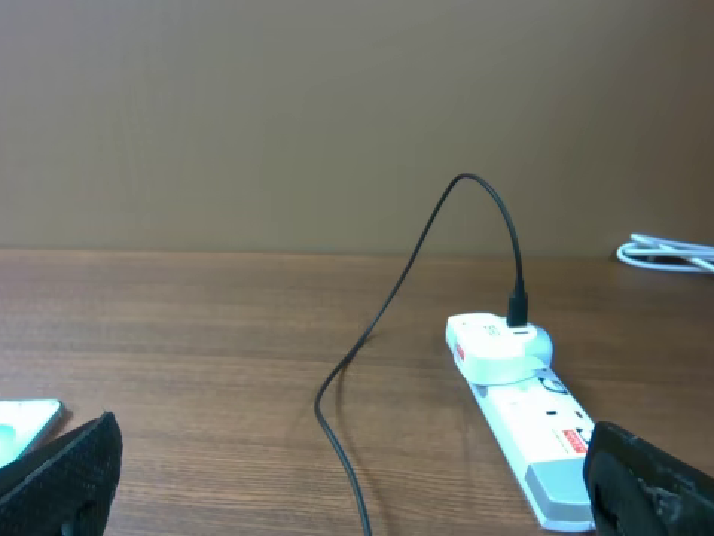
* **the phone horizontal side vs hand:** left
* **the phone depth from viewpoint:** 35 cm
